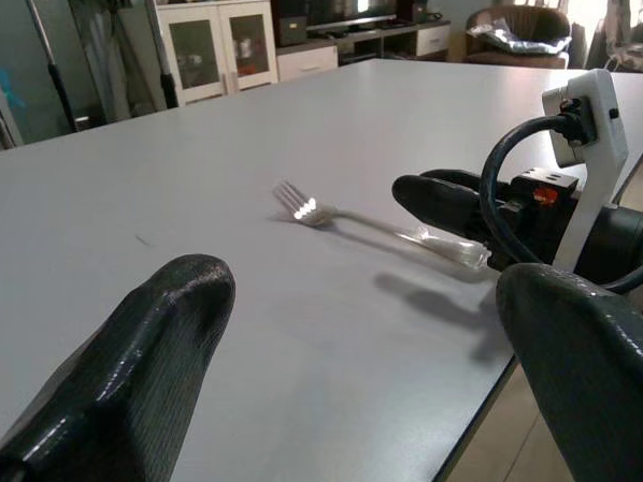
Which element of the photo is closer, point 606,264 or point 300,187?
point 606,264

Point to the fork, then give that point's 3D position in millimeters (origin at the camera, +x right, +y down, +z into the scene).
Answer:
(308, 208), at (-11, -28, 386)

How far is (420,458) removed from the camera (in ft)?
0.599

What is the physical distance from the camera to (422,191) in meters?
0.283

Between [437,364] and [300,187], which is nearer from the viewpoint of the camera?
[437,364]

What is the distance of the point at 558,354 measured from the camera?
78 millimetres

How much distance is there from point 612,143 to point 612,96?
0.95 inches

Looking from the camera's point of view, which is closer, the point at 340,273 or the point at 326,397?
the point at 326,397

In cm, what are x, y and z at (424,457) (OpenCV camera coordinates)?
(4.3, 9.1, 18.3)

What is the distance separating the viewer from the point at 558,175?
0.796 feet

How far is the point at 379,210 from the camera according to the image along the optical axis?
14.91 inches

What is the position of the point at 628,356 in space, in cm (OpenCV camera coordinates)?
(4.5, 1.7, 6.3)

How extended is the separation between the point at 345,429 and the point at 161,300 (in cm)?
14.8

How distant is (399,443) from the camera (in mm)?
189

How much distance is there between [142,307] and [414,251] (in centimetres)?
26.7

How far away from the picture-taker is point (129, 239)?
0.369 metres

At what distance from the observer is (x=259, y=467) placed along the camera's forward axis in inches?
7.14

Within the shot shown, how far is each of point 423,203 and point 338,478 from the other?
6.77 inches
